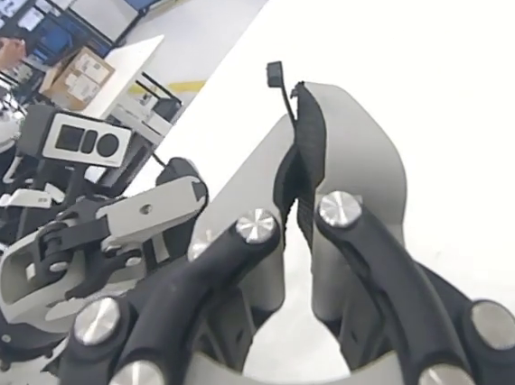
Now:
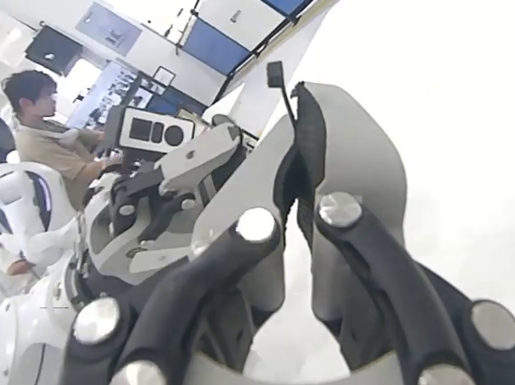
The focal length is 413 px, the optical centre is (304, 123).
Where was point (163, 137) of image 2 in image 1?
[94, 147]
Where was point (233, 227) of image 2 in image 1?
on the gripper
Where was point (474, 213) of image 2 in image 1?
hidden
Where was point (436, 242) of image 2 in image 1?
hidden
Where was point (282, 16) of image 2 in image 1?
out of view
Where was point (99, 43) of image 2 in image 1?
out of view
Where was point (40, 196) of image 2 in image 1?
out of view
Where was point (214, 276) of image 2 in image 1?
on the gripper
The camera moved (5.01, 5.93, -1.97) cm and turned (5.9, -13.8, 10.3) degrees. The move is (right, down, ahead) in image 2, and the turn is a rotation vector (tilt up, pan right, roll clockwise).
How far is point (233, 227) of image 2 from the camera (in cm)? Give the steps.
Match in image 1: it moves with the camera, so can't triangulate
Depth: about 8.5 cm
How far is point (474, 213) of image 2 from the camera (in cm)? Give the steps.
Match in image 1: hidden, so can't triangulate
Depth: about 24.4 cm
